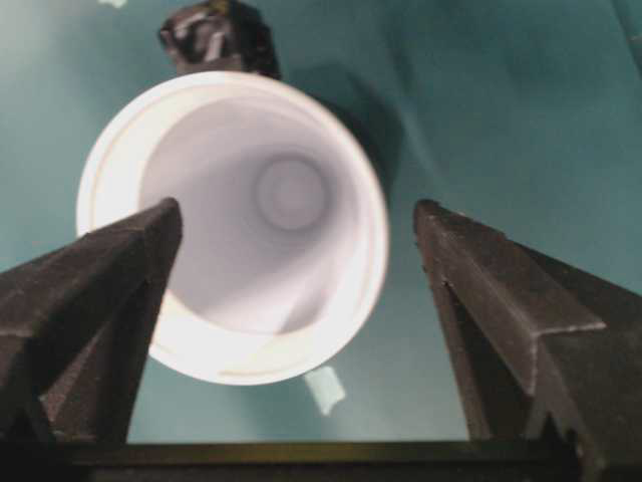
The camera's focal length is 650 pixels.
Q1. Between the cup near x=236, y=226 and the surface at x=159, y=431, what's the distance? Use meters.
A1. approx 0.114 m

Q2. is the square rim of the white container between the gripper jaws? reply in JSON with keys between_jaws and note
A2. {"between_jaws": true, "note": "the white container's rim is round, not square"}

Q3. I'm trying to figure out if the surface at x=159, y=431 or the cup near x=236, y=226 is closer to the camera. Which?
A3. The cup near x=236, y=226 is the nearer one.

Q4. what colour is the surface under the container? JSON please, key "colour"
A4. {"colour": "teal"}

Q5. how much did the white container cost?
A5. Can't tell its price from the photo.

